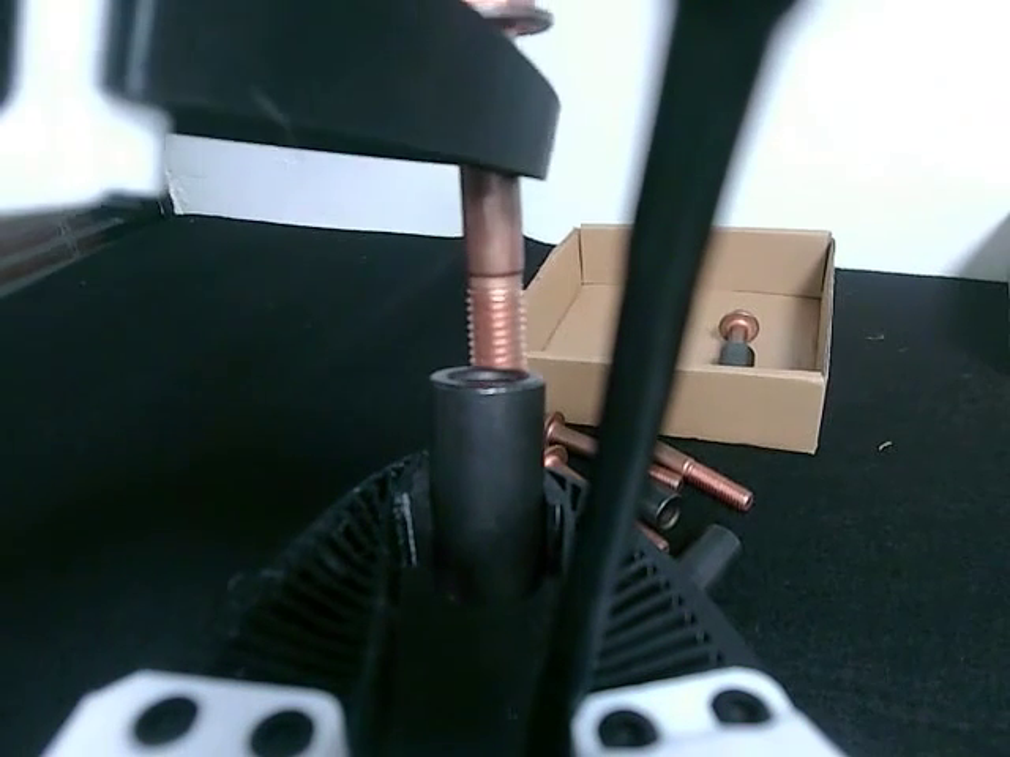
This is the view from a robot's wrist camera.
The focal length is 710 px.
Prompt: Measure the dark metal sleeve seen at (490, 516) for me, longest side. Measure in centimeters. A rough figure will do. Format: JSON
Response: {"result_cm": 4}

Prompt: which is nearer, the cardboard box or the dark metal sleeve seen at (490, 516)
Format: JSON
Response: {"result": "dark metal sleeve"}

